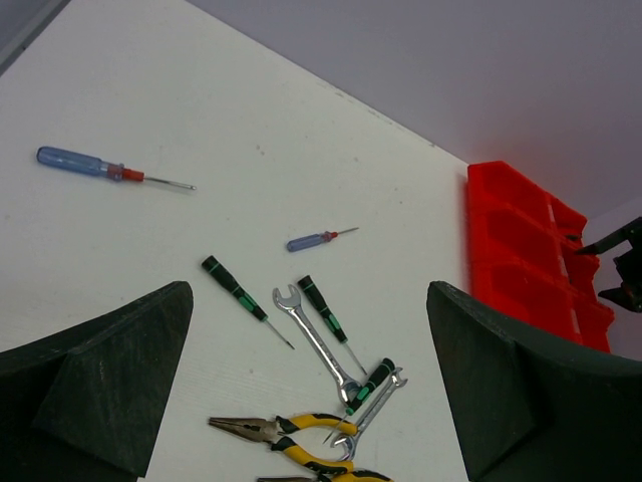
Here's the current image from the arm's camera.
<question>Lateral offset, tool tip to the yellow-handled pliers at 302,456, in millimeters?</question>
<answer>16 left</answer>
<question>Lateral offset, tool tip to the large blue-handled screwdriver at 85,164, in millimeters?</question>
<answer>252 left</answer>
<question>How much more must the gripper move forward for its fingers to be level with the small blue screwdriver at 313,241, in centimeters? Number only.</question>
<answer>26.5</answer>
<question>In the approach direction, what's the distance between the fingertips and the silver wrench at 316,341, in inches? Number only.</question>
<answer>5.2</answer>
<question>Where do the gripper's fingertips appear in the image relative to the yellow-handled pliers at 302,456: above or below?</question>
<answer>above</answer>
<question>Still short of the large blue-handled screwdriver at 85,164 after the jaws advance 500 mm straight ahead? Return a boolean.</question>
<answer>false</answer>
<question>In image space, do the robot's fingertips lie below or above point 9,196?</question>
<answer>below</answer>
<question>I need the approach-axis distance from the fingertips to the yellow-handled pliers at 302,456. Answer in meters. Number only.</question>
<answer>0.005</answer>
